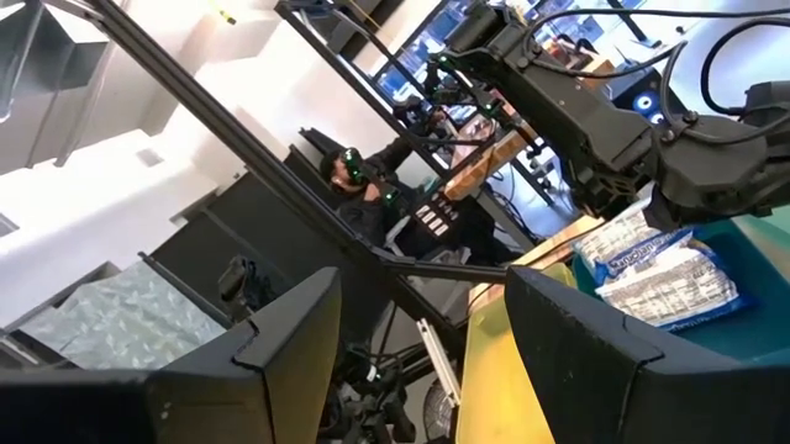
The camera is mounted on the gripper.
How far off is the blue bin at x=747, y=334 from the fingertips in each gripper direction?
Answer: 33.7 centimetres to the right, then 18.9 centimetres down, then 23.1 centimetres forward
